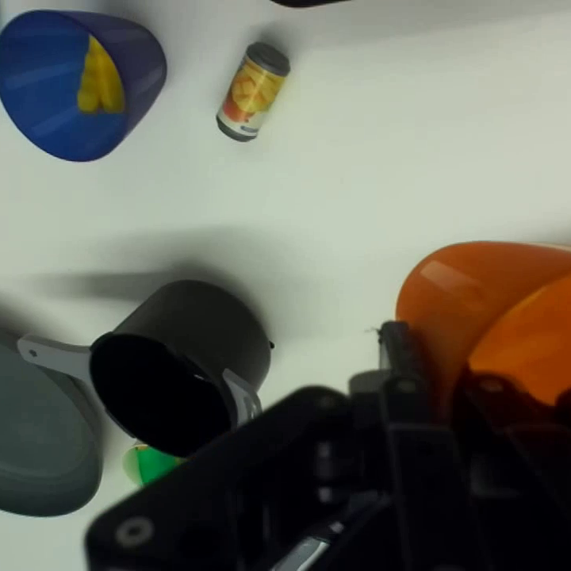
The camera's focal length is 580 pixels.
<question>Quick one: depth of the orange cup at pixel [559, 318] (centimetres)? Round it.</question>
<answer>19 centimetres.</answer>
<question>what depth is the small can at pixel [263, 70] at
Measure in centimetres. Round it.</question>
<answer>33 centimetres.</answer>
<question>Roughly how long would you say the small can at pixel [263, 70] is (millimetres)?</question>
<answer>56 millimetres.</answer>
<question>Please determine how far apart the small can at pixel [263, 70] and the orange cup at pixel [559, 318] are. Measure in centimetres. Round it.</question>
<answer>22 centimetres.</answer>
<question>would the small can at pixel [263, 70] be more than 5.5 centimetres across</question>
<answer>No.</answer>
